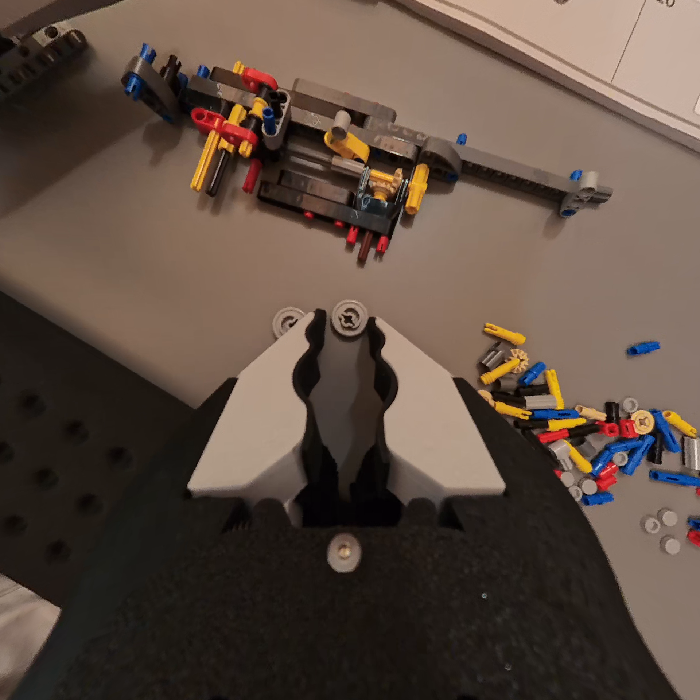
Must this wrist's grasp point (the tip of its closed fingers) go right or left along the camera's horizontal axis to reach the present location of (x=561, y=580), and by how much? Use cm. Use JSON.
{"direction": "right", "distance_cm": 3.6}

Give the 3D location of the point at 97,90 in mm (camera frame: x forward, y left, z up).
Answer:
(151, 130, 133)

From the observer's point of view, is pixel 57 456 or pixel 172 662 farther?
pixel 57 456

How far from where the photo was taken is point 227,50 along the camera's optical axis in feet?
0.507

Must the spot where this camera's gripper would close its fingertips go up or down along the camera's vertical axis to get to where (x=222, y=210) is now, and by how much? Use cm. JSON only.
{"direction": "up", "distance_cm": 5.7}

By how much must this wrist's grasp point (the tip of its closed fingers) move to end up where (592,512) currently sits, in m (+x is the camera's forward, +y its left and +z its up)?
(0.005, -0.131, -0.102)

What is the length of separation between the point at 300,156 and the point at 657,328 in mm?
212

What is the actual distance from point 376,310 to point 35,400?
0.158 meters

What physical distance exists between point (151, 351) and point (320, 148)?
13.7 cm

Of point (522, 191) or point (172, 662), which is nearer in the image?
point (172, 662)

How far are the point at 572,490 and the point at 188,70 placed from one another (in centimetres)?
29.9

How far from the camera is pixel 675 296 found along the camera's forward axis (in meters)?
0.162

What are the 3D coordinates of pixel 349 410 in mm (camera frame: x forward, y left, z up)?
(153, 0, -32)

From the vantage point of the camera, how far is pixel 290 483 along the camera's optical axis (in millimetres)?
69

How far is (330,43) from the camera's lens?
157mm

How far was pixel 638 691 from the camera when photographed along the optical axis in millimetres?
39

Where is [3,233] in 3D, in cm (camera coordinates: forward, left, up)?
(14.7, 17.3, 5.8)

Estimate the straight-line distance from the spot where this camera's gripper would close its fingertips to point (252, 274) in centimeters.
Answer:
5.5

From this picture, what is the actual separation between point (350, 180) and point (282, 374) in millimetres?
117

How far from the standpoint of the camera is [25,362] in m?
0.127

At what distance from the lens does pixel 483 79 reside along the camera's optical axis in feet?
0.526

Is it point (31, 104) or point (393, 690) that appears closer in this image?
point (393, 690)

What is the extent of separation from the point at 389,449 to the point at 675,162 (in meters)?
0.234

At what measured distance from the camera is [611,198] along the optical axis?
162 mm

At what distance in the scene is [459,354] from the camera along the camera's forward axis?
0.157m

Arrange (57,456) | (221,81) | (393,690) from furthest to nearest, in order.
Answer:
(221,81), (57,456), (393,690)

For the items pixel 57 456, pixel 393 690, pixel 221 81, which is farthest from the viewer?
pixel 221 81
